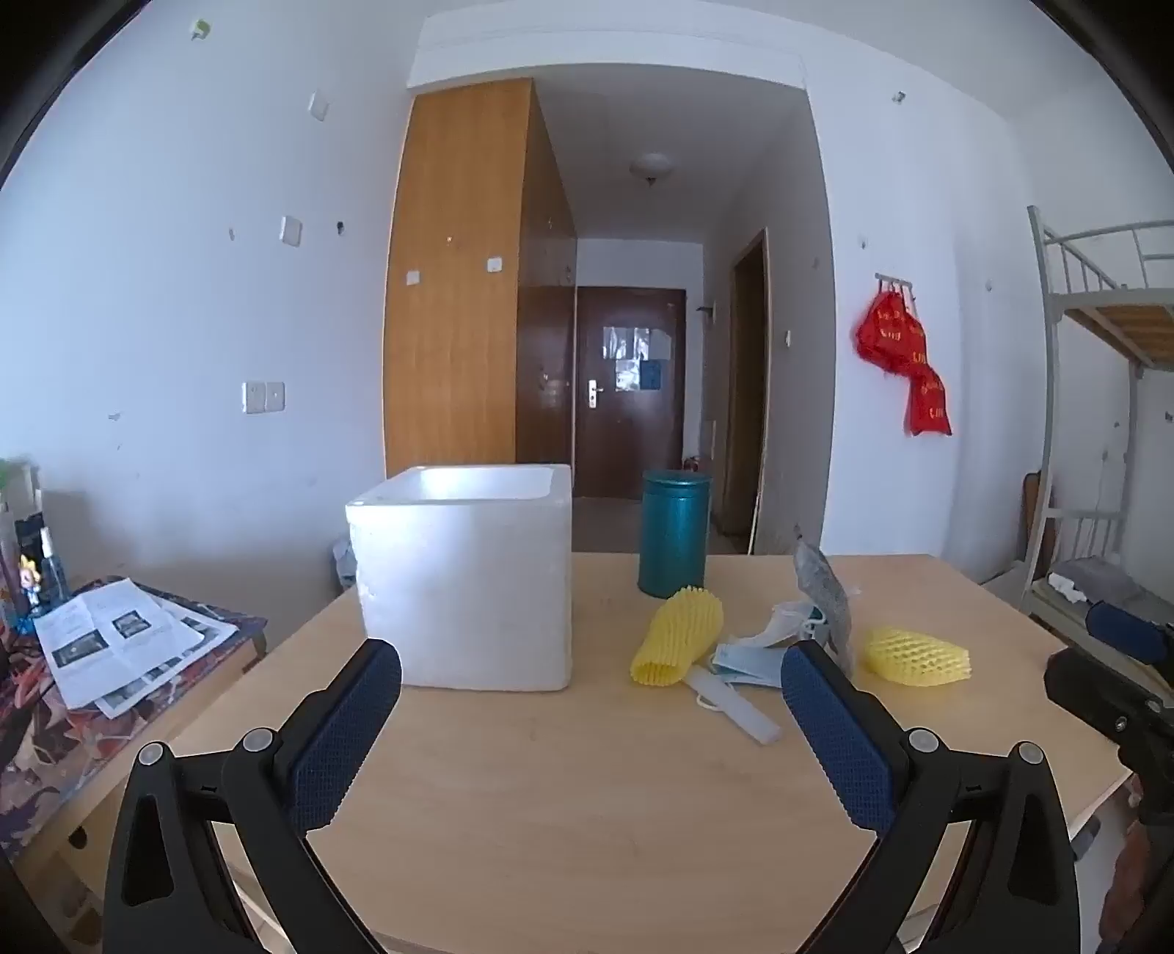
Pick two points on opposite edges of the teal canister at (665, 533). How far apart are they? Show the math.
True size ≈ 7.9 cm
Opposite edges: (641, 532), (707, 536)
Size in pixels = √((707 - 641)² + (536 - 532)²) = 66 px
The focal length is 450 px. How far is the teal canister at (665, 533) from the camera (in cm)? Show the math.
Depth = focal length × true size / size in pixels = 450 × 7.9 / 66 = 53.9 cm
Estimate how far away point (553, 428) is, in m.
2.942
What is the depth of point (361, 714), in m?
0.081
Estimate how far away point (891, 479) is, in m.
1.610
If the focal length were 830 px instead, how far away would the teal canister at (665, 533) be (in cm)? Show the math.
Depth = focal length × true size / size in pixels = 830 × 7.9 / 66 = 99.3 cm
